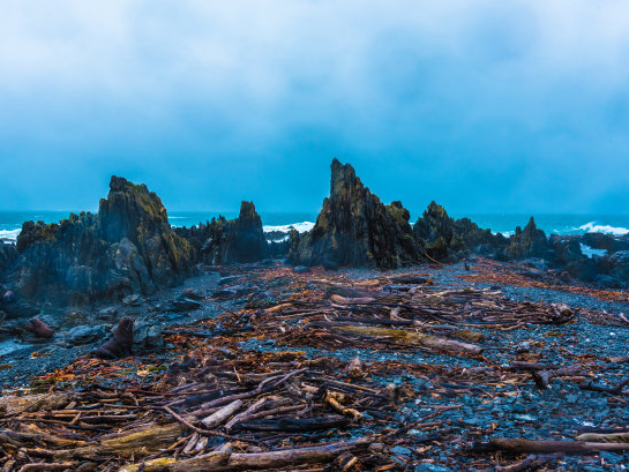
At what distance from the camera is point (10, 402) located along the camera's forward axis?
573 cm

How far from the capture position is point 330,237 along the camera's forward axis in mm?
29314

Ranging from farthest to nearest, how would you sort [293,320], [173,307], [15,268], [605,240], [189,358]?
[605,240]
[15,268]
[173,307]
[293,320]
[189,358]

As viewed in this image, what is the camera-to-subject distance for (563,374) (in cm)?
705

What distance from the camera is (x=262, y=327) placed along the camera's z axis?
11.8m

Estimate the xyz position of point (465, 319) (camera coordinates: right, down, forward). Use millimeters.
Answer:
(4424, 2434, 11693)

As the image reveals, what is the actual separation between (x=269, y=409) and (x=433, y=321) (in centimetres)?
686

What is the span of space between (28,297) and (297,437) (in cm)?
2193

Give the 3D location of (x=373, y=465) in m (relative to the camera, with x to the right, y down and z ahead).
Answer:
(0.64, 2.51, 4.37)

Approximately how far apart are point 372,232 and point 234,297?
12052mm

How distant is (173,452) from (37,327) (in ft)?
45.4

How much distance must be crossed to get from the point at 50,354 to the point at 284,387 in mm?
9818

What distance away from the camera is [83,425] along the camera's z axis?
17.7 feet

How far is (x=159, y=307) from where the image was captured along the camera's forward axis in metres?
18.6

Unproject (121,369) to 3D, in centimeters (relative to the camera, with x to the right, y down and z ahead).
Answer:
(-416, 289, 862)

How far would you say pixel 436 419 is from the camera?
5.48 m

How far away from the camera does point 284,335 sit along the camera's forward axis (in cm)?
1037

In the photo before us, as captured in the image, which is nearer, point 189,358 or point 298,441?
point 298,441

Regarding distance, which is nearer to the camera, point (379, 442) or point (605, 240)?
point (379, 442)

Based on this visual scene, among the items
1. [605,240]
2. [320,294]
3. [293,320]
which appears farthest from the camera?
[605,240]

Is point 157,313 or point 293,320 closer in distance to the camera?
point 293,320

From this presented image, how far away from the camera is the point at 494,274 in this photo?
24702 mm

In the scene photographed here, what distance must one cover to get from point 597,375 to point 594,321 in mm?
6000
